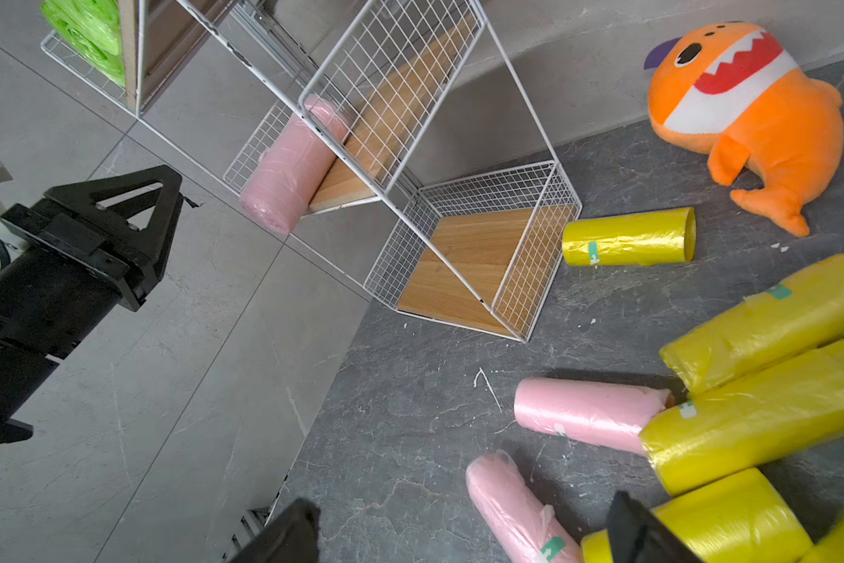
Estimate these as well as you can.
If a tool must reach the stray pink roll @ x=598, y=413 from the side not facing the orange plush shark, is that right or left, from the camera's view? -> left
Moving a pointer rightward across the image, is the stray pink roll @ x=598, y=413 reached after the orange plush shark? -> no
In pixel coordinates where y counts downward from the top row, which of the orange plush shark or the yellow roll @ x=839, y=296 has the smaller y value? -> the orange plush shark
